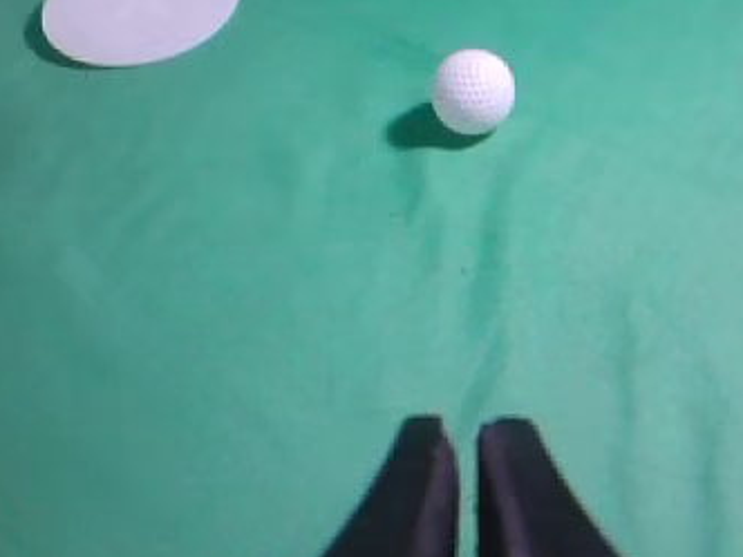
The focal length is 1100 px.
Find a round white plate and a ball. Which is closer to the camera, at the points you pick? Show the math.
Round white plate: pixel (139, 3), depth ≈ 67.8 cm
Ball: pixel (473, 97), depth ≈ 51.4 cm
Depths: 51.4 < 67.8
Closer to the camera: ball
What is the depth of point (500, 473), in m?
0.100
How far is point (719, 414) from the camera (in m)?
0.396
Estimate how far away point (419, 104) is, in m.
0.566
